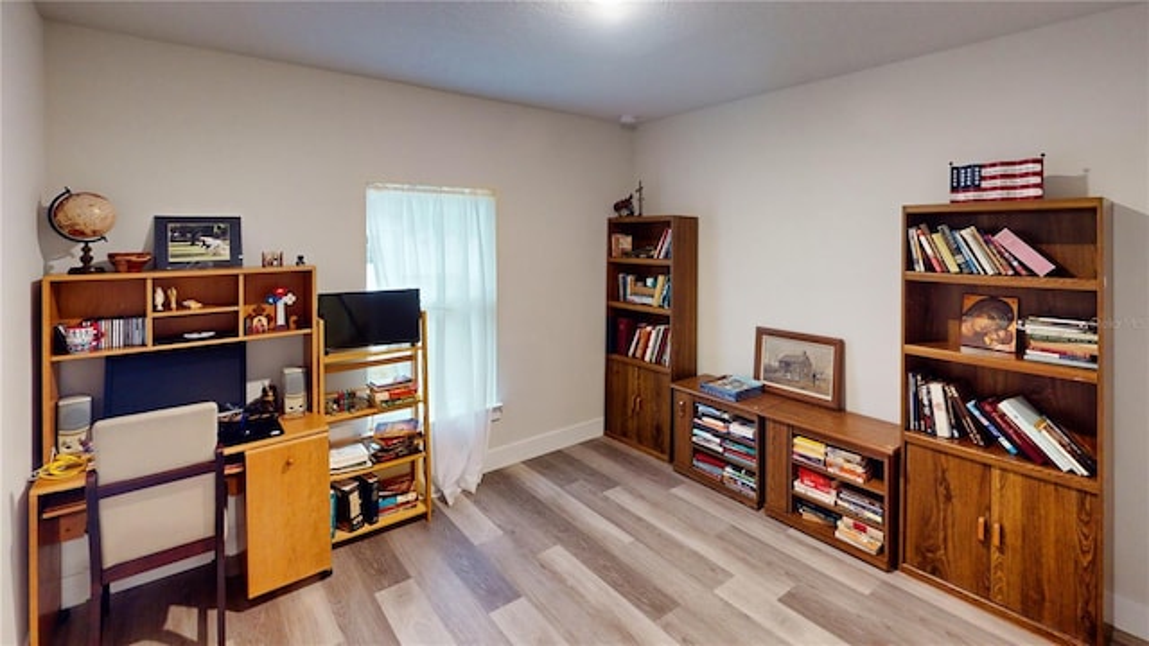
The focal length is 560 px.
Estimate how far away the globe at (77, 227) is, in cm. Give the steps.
Edges: (80, 191), (80, 273)
Physical size ~ 33.7 cm
Size in the image = 273 - 191 = 82 px
Distance from the camera = focal length * physical size / size in the image = 560 * 33.7 / 82 = 230.1 cm
